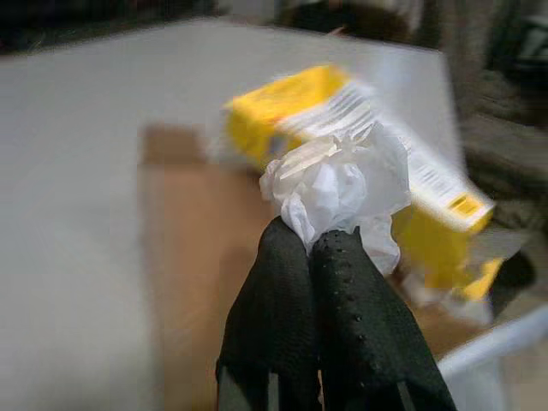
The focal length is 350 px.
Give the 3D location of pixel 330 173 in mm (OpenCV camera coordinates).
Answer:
(16, -9, 98)

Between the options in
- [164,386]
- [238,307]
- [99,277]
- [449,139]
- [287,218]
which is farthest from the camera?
[449,139]

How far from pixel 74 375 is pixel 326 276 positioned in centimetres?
16.5

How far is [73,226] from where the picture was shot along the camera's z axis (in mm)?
261

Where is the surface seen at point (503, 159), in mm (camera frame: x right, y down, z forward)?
(640, -131, 957)

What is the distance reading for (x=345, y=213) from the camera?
9.3cm

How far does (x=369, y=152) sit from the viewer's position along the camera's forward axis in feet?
0.344

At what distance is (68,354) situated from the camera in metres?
0.179

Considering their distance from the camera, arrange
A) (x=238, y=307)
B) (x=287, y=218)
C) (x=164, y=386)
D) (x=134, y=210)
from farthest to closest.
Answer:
(x=134, y=210), (x=164, y=386), (x=287, y=218), (x=238, y=307)

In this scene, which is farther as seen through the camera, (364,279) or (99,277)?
(99,277)

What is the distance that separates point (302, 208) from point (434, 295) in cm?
13.9

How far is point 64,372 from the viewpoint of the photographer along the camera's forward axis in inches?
6.77

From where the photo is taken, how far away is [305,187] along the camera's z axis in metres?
0.093

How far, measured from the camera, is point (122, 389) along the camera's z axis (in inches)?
6.58

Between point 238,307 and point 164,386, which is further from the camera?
point 164,386

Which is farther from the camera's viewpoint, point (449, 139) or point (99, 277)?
point (449, 139)

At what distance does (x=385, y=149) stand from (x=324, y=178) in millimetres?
25

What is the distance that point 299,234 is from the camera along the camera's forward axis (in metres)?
0.083

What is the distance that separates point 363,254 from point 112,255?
0.210 meters

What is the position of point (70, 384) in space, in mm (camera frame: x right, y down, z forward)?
(-100, 87, 167)

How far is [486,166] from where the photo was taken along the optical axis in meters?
0.985

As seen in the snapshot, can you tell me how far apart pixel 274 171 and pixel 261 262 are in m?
0.048
